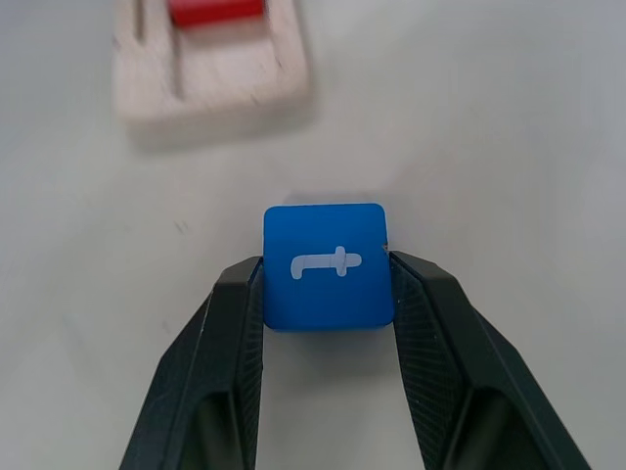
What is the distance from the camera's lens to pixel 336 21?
14.2cm

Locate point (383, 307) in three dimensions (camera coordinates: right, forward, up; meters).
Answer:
(0.018, 0.092, -0.017)

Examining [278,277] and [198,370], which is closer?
[198,370]

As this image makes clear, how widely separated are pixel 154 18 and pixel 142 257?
78 millimetres

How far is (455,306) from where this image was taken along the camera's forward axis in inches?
2.70

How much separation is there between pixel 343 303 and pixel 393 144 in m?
0.065

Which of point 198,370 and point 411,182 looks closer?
point 198,370

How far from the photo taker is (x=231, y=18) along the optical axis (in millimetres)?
129

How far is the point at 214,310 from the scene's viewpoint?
0.232 ft

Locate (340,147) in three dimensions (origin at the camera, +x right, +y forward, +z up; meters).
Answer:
(0.011, 0.131, 0.029)

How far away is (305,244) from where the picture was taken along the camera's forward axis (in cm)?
9.7

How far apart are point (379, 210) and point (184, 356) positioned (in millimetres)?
59

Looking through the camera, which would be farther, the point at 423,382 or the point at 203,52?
the point at 203,52

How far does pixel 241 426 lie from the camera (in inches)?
2.50

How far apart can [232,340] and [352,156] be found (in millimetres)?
83

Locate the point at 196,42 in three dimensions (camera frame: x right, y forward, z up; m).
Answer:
(-0.037, 0.129, 0.065)

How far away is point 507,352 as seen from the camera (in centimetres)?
6.3

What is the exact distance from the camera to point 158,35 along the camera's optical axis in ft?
0.407

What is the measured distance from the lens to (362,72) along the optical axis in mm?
138

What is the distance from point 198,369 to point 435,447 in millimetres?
44

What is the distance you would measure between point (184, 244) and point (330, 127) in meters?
0.062
